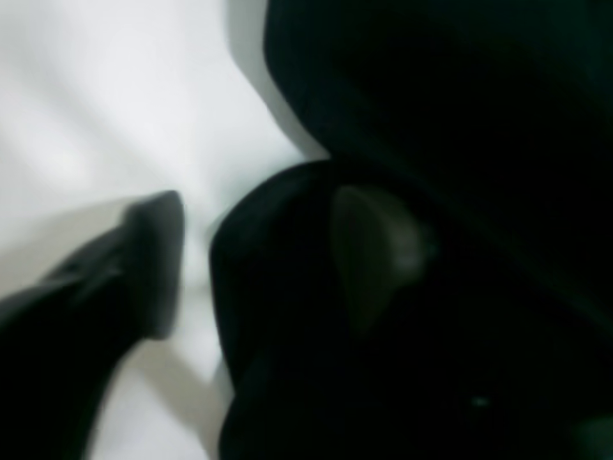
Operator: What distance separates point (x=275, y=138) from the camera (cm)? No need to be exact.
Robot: I'd estimate 11 cm.
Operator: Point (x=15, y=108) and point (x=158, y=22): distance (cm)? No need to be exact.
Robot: About 5 cm apart.
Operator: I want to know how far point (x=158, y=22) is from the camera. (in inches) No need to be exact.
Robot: The camera is 4 in from point (x=158, y=22).
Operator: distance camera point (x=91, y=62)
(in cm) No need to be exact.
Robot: Around 11 cm.
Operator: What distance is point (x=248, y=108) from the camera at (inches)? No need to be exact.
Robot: The depth is 4 in.
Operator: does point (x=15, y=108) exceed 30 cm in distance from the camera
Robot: No.
